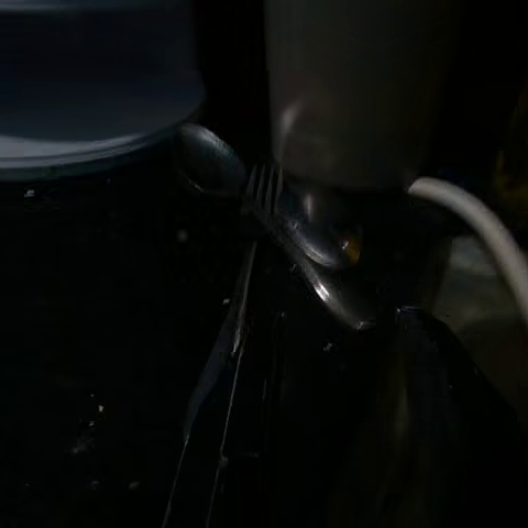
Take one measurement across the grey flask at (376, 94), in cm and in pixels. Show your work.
Real size ≈ 10.6 cm
Opposite edges: (270, 94), (440, 94)
Size in the image = 440 − 270 = 170 px
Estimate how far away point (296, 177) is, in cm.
28.4
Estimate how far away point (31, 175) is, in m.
0.265
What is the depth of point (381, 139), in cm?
25.9
